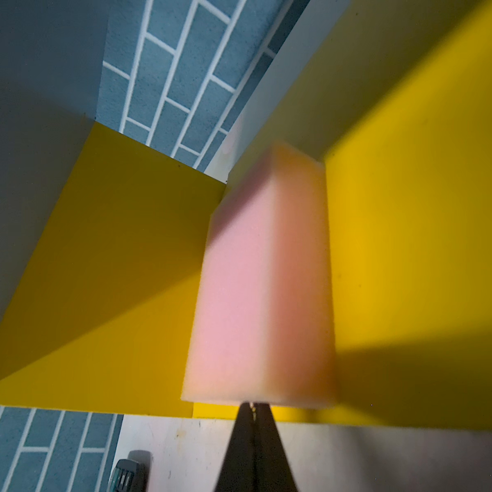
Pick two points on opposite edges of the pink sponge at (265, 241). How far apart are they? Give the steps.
True span ≈ 9.1 cm
Edges: (258, 401), (270, 148)
Span in pixels = √((270 - 258)² + (401 - 148)²) = 253 px
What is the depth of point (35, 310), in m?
0.163
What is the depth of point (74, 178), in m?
0.205
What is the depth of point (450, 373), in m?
0.068
